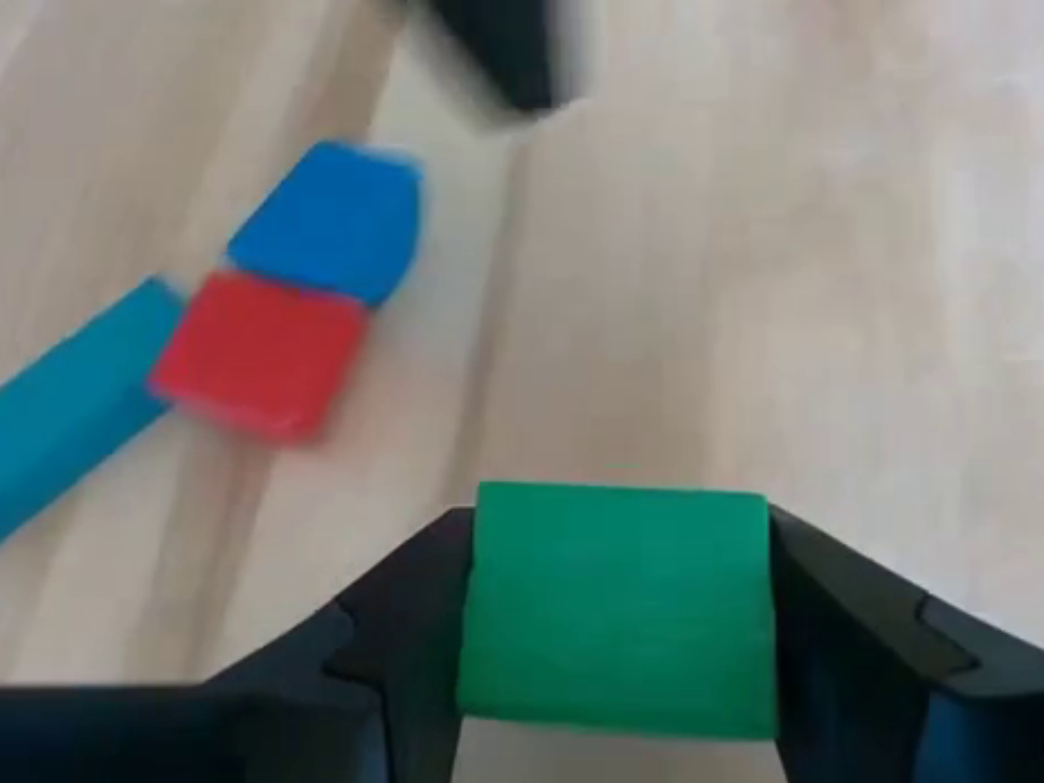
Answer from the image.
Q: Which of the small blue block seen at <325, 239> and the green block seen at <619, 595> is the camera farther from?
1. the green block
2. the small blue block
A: 2
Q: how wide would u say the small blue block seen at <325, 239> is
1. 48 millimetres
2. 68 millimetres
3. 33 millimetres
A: 3
